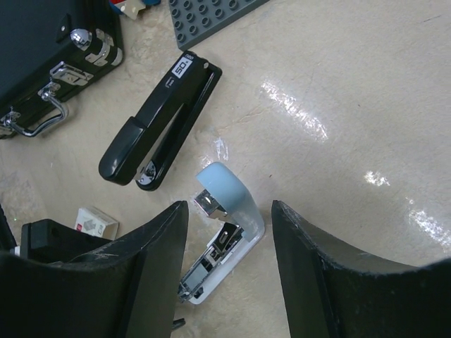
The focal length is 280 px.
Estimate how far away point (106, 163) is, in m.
0.26
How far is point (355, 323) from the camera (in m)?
0.06
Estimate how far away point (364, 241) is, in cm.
20.4
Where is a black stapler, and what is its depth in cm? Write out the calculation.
Pixel: (141, 153)
Edges: (123, 184), (196, 54)
Span in pixels = √((196 − 123)² + (184 − 54)²) = 149 px
Physical span ≈ 13.9 cm
Depth = focal length × physical span / span in pixels = 280 × 13.9 / 149 = 26.1 cm
